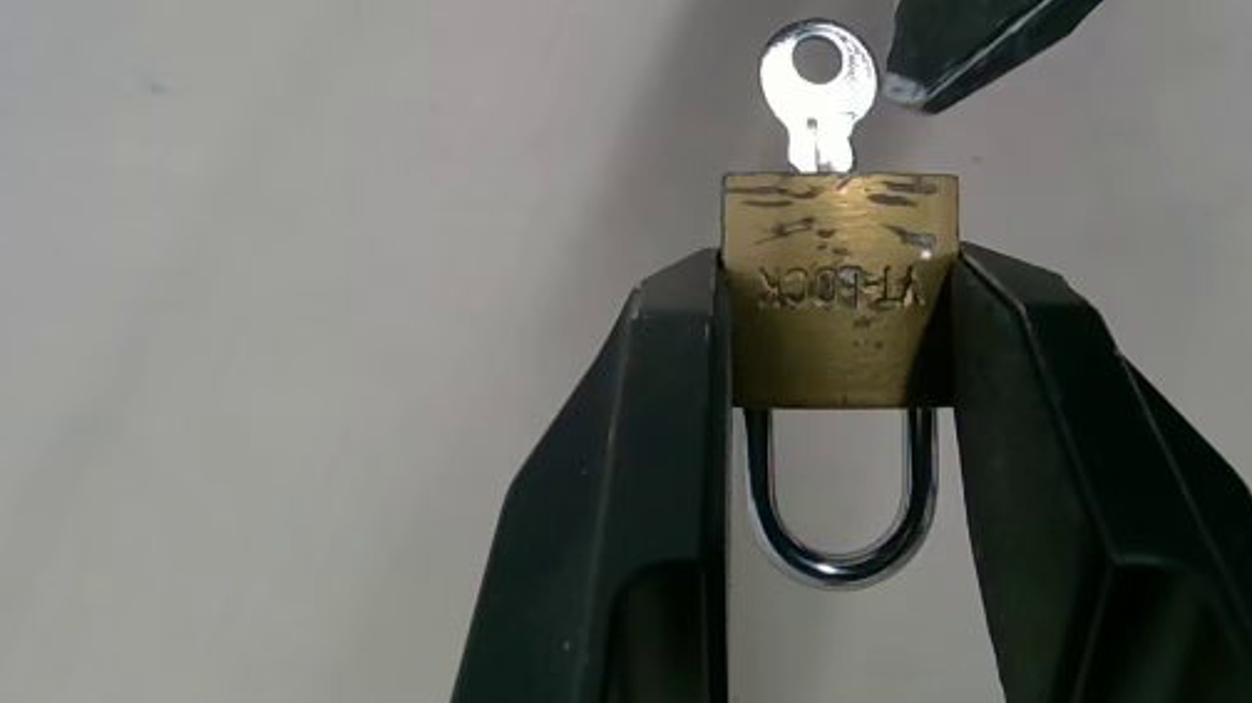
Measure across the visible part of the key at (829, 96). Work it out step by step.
True size: about 1.1 cm
Edge pixels: (766, 96), (875, 96)
Apparent size = 875 - 766 = 109 px
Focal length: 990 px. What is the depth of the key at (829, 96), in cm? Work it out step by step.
Depth = focal length * true size / apparent size = 990 * 1.1 / 109 = 10.0 cm
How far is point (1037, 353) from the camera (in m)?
0.074
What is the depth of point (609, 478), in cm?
6.6
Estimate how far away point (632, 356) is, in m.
0.076
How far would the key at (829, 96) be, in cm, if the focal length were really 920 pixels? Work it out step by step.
Depth = focal length * true size / apparent size = 920 * 1.1 / 109 = 9.3 cm
